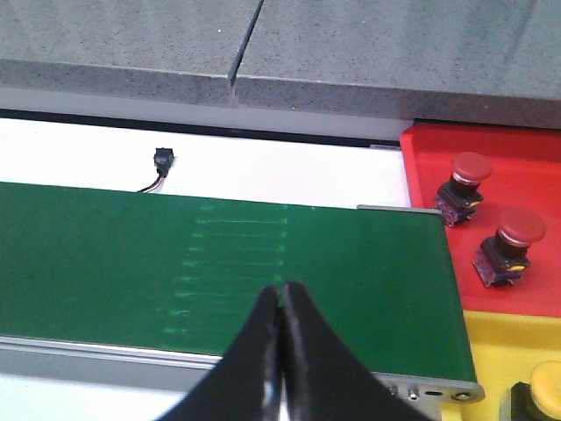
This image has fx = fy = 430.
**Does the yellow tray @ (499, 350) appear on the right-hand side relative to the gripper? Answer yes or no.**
yes

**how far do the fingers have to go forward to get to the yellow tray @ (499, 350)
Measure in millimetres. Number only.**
207

